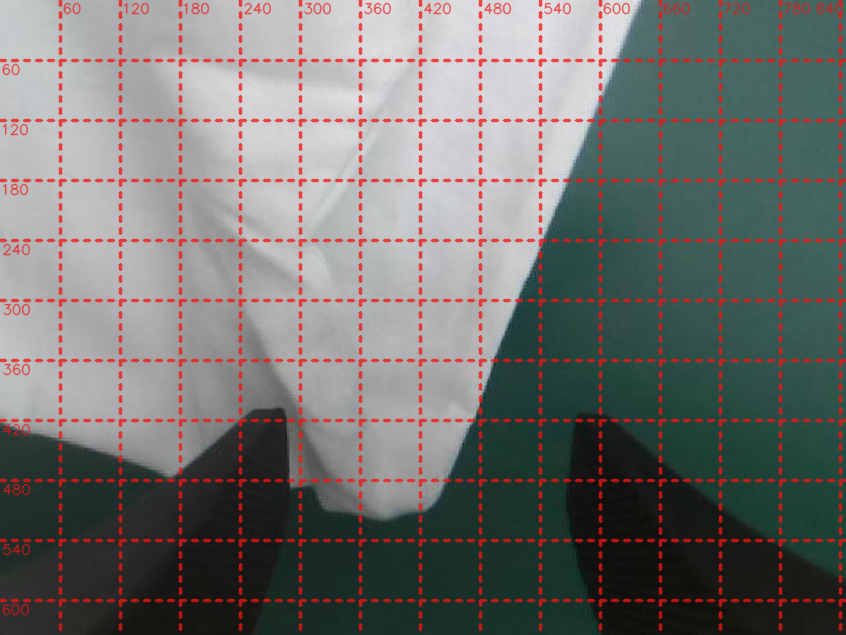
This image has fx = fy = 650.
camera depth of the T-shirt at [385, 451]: 156 mm
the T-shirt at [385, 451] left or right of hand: Left
